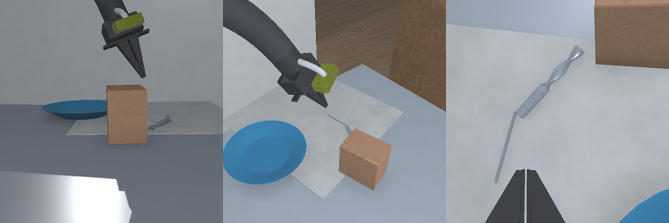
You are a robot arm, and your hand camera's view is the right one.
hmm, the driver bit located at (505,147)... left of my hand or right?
Left

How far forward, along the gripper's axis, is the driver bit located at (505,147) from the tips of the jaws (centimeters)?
11.1 centimeters

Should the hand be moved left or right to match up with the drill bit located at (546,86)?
Right

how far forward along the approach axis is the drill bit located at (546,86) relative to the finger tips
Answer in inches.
4.6 inches

